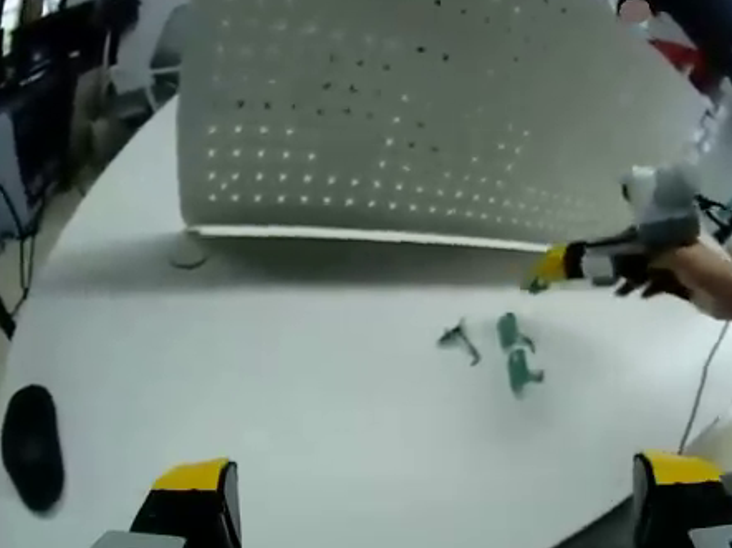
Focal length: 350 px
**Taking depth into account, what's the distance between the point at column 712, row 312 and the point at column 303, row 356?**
~37.9 cm

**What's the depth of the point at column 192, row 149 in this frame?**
I'd say 30.9 cm.

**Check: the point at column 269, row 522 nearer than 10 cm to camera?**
Nope

